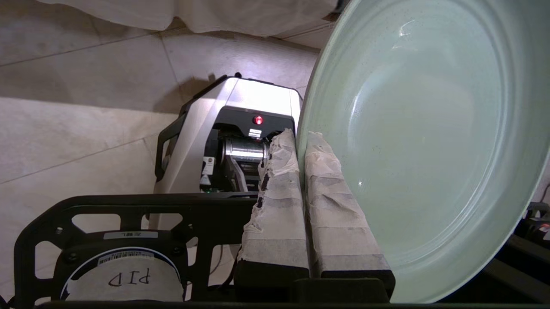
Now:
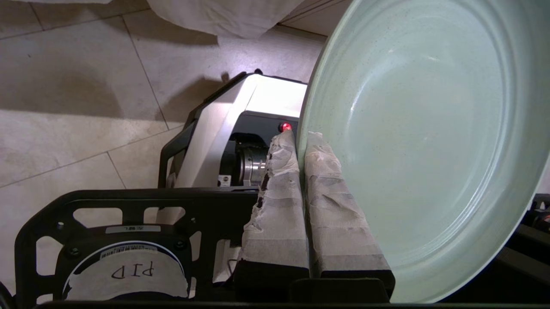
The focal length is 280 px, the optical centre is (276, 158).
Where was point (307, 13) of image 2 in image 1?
[302, 35]
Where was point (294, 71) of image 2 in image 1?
[292, 76]
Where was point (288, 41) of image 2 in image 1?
[288, 53]
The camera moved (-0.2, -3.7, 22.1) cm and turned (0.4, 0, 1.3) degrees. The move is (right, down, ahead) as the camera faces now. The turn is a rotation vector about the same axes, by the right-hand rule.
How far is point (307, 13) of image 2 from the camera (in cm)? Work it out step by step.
Match in image 1: (302, 35)
Lens distortion: small
Without the rotation = (302, 35) rotated by (-0.4, 0, -1.3) degrees = (299, 37)
Shift in y = 37 - 13 = 24 px
Pixels from centre = 37 - 158 = -121 px
Depth = (focal length * move down - pixels from centre * move ahead) / shift = (280 * (-3.7) - (-121) * 22.1) / 24 = (-1036 - (-2674.1)) / 24 = 1638.1 / 24 = 68.3 cm
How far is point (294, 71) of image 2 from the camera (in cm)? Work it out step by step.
Match in image 1: (292, 76)
Lens distortion: small
Without the rotation = (292, 76) rotated by (-0.4, 0, -1.3) degrees = (290, 78)
Shift in y = 78 - 71 = 7 px, too small to triangulate
Depth ≈ 95.9 cm
